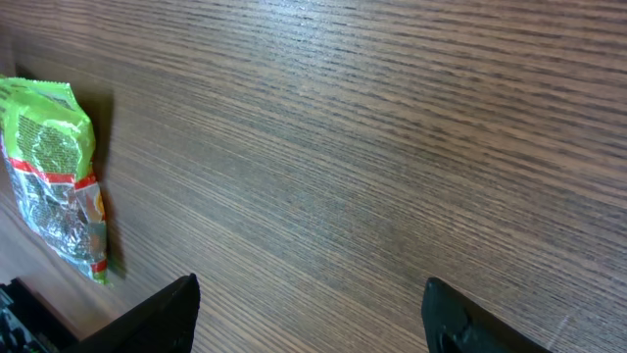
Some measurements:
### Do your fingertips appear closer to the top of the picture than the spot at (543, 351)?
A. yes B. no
A.

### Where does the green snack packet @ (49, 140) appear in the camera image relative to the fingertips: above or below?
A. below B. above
B.

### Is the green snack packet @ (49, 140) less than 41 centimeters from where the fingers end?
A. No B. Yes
B.

